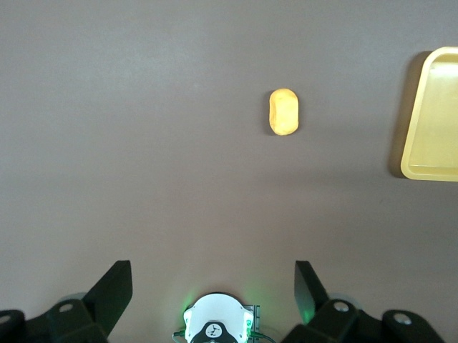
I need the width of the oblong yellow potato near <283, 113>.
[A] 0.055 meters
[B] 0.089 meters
[A]
